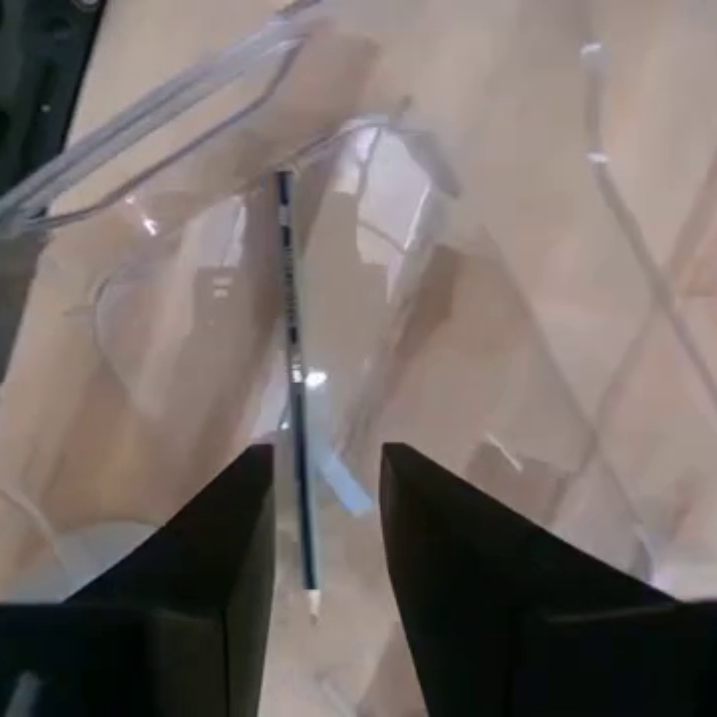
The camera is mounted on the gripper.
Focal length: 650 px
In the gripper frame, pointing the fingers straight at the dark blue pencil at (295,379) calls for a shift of 2mm left and 40mm down.
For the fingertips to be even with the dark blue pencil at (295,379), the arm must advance 136mm.
